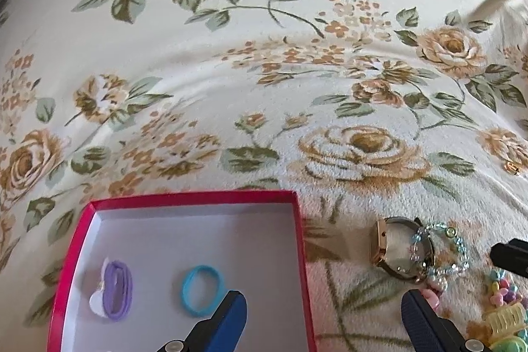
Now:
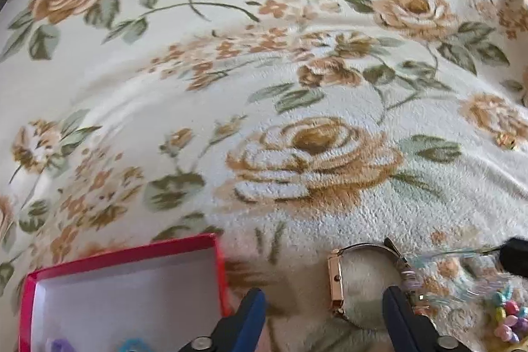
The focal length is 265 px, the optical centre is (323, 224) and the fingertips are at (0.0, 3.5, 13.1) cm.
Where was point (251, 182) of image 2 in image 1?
[318, 163]
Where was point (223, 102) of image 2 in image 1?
[290, 99]
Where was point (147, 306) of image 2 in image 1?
[222, 243]
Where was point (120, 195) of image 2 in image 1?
[194, 154]
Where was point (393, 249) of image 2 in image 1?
[421, 226]
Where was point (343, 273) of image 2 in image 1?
[387, 234]
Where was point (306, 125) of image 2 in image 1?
[361, 130]
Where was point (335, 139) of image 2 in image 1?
[382, 145]
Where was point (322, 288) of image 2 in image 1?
[368, 245]
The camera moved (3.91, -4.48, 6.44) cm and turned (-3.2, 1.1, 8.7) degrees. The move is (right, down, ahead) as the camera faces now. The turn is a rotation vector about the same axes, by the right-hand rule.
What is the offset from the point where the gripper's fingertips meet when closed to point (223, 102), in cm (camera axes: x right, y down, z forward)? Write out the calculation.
Match in image 1: (290, 99)
Lens distortion: too large to triangulate
Estimated depth ≈ 28.0 cm
Right of the camera ≈ -12.2 cm
Down from the camera ≈ -14.9 cm
Offset = (right, down, depth) − fingertips = (-12.2, -14.9, 28.0) − (0.0, 3.5, 13.1) = (-12.2, -18.4, 14.9) cm
Would the fingertips close on that exact spot? no
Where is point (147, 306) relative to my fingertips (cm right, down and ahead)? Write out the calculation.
Match in image 1: (222, 243)
Lens distortion: too large to triangulate
Estimated depth ≈ 15.8 cm
Right of the camera ≈ -13.2 cm
Down from the camera ≈ 6.1 cm
Offset = (right, down, depth) − fingertips = (-13.2, 6.1, 15.8) − (0.0, 3.5, 13.1) = (-13.2, 2.6, 2.7) cm
Would the fingertips close on that exact spot? no
